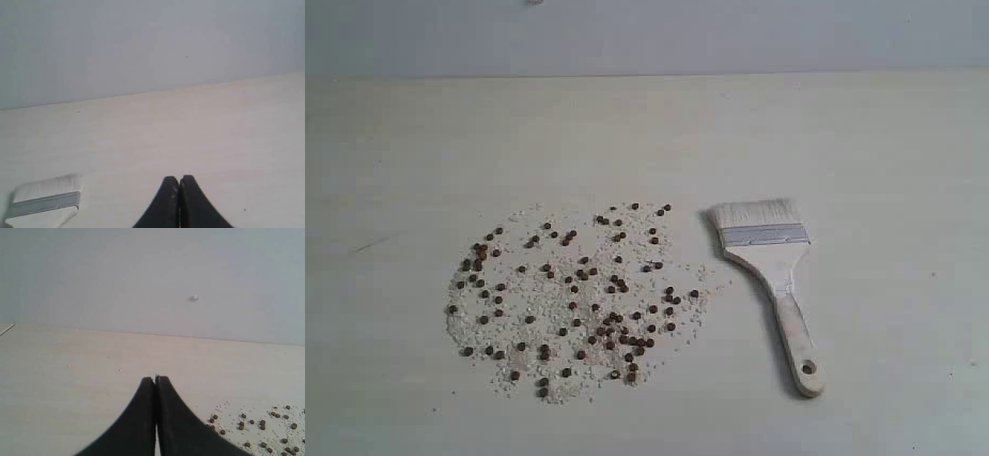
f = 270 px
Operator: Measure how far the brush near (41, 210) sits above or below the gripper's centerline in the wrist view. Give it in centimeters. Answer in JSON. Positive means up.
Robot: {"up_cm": -18.0}
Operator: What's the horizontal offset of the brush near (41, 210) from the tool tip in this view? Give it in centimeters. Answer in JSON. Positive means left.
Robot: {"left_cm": 18.7}
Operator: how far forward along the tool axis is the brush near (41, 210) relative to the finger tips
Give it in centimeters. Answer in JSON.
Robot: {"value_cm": 21.9}
